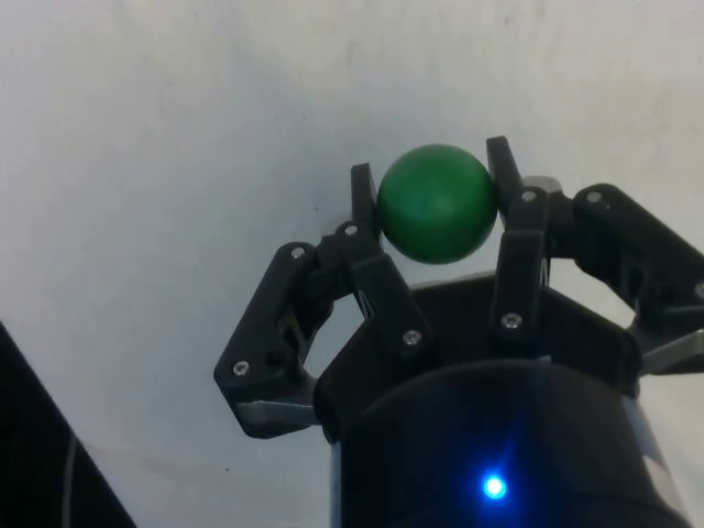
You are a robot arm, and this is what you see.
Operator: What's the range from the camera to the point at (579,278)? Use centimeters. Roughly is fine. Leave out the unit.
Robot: 43
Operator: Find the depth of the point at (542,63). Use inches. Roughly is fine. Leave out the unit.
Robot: 14
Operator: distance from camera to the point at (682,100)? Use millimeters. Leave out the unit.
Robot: 358
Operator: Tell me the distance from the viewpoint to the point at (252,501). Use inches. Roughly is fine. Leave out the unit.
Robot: 24
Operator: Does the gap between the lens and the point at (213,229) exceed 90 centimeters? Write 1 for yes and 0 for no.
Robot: 0
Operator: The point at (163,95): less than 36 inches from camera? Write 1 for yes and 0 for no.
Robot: 1
